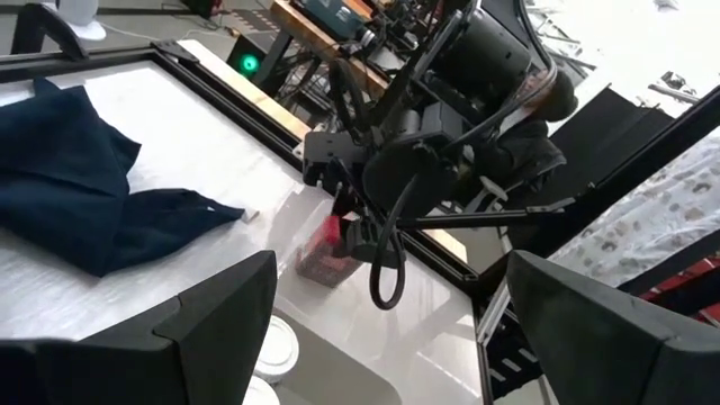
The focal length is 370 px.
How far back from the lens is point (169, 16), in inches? around 109 in
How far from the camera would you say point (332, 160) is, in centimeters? around 33 cm
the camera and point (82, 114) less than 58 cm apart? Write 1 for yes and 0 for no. 1
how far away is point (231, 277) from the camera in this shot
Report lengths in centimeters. around 8 cm
